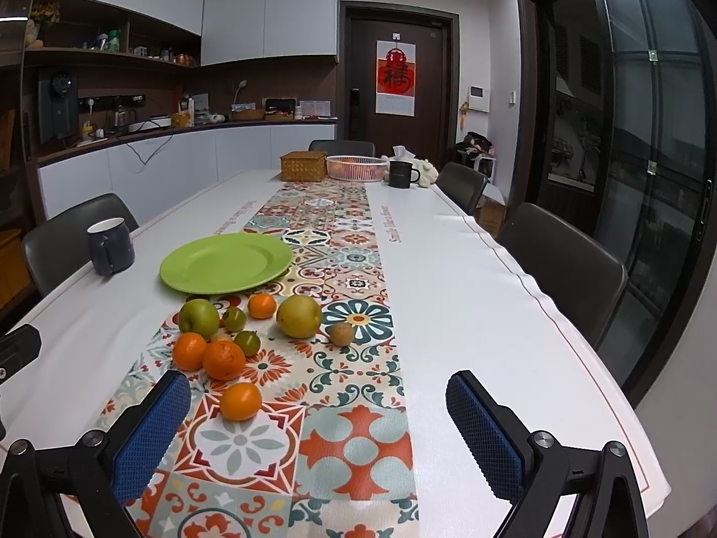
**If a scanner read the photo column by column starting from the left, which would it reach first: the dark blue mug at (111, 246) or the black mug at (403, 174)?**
The dark blue mug.

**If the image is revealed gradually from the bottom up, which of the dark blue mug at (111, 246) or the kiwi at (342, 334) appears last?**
The dark blue mug.

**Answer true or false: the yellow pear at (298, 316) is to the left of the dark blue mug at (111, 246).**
False.

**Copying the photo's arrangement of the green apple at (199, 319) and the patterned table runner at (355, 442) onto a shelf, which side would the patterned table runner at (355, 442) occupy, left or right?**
Right.

